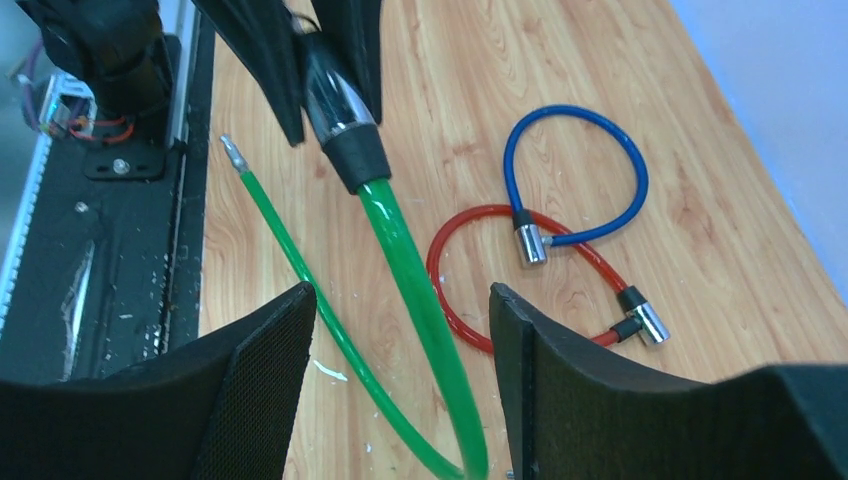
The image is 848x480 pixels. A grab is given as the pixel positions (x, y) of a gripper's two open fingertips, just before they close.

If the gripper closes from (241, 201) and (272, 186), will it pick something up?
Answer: Yes

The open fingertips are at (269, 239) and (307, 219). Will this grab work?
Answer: No

